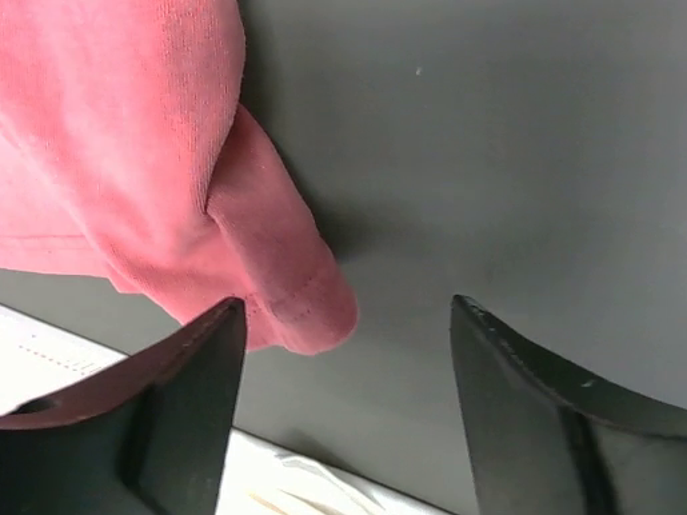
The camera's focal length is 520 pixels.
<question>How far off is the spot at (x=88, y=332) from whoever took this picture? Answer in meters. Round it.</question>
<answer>0.29 m</answer>
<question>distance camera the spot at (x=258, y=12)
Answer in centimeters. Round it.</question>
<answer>13 cm</answer>
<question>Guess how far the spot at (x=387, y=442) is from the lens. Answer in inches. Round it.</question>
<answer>9 in</answer>
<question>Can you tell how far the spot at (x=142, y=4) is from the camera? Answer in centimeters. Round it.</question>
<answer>12 cm</answer>
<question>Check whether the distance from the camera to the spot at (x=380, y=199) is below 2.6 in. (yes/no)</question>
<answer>no</answer>
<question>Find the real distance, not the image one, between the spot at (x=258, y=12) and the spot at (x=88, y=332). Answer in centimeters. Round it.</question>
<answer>23 cm</answer>
